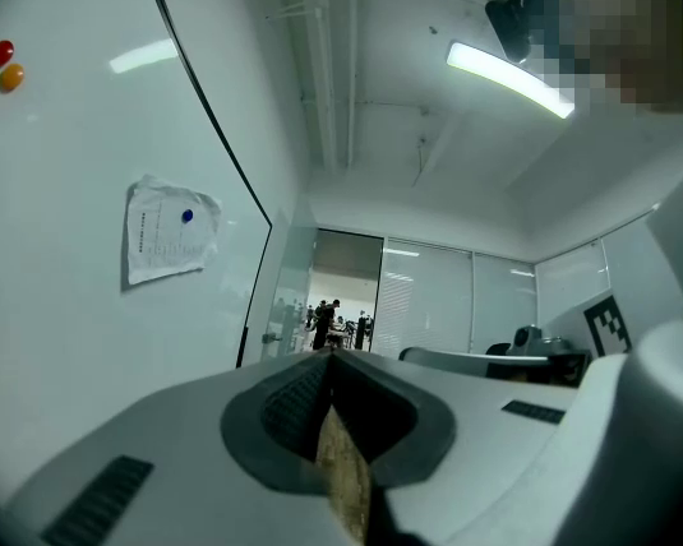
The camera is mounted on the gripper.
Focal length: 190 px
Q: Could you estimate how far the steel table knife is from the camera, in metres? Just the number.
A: steel table knife not visible
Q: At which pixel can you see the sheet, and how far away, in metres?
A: (167, 231), 0.33 m
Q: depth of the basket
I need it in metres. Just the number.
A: basket not found
